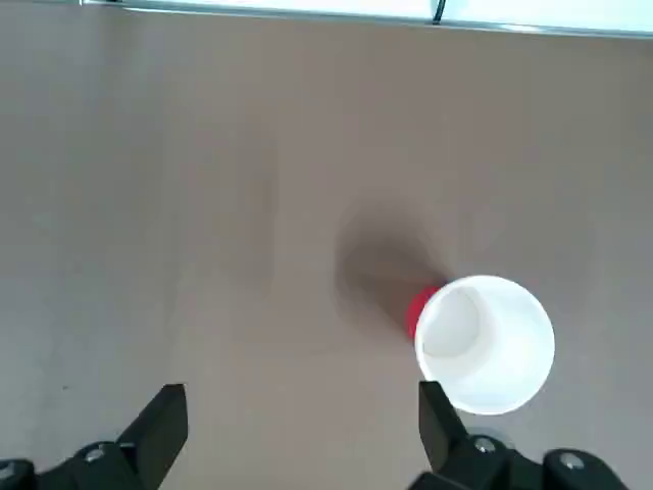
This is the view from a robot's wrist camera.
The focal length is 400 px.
Find the depth of the red cup at (482, 341). Roughly is fine.
Around 11 in.
Please estimate how far the red cup at (482, 341) lies from the surface at (542, 466). Roughly is fine.
Around 7 in.
Which of the two, the surface at (542, 466) or the surface at (190, 319), is further from the camera?
The surface at (190, 319).
